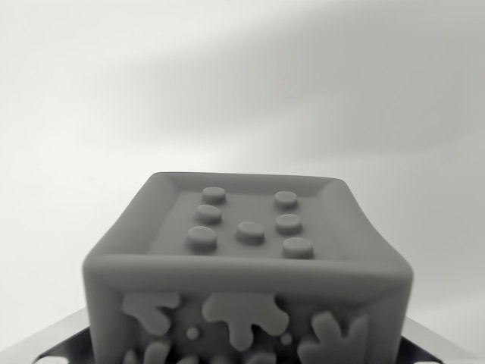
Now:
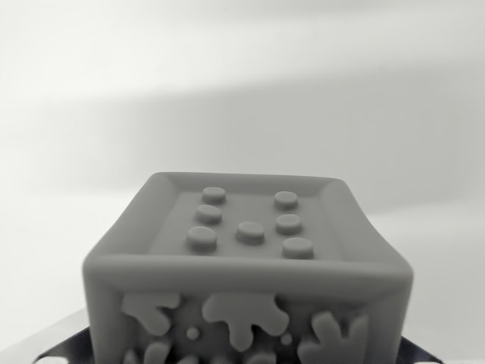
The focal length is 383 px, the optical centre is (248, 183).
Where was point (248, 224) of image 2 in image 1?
moved
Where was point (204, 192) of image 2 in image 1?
moved
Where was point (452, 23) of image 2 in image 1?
[75, 126]
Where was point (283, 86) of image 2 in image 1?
out of view
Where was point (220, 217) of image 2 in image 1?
moved
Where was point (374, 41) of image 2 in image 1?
[26, 147]
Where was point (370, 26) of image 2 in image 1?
[19, 137]
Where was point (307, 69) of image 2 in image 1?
out of view
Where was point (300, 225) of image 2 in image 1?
moved
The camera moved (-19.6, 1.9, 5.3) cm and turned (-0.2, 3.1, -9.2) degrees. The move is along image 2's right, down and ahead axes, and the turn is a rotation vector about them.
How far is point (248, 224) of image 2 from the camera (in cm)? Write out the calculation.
Match in image 1: it moved, so can't triangulate
Estimated depth: about 8.1 cm
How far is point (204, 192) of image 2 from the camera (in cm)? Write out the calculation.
Match in image 1: it moved, so can't triangulate
Estimated depth: about 9.5 cm
